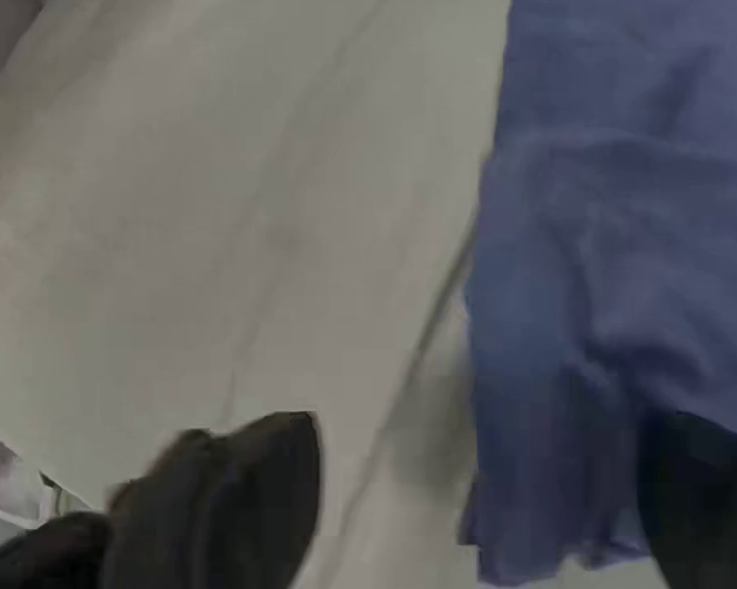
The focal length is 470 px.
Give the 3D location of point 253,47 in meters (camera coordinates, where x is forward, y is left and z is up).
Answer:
(0.210, 0.062, 0.117)

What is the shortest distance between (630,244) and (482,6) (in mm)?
124

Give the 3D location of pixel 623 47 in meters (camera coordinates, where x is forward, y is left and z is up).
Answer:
(0.149, -0.098, 0.097)

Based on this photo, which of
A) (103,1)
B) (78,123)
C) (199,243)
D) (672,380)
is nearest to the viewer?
(672,380)

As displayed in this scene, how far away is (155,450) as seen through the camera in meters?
0.174

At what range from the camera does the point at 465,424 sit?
0.145 metres

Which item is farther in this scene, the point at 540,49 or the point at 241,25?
the point at 241,25

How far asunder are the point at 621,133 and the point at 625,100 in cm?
1.7

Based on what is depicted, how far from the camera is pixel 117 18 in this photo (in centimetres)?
26.8

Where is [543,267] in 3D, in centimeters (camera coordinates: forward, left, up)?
(14.1, -5.4, 0.8)

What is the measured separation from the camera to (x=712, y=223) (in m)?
0.124

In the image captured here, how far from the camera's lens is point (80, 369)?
0.198 metres

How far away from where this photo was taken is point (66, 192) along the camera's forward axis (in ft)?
0.764

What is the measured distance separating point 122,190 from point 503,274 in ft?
0.611

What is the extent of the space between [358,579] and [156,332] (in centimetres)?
12.0

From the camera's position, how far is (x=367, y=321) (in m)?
0.160

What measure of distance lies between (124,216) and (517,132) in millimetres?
181

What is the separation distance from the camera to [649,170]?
0.133 meters

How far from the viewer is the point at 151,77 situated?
0.759 feet

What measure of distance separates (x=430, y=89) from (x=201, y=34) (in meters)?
0.145

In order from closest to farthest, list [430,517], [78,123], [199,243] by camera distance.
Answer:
[430,517]
[199,243]
[78,123]

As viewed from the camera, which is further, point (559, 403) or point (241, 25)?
point (241, 25)

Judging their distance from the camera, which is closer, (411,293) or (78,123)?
(411,293)
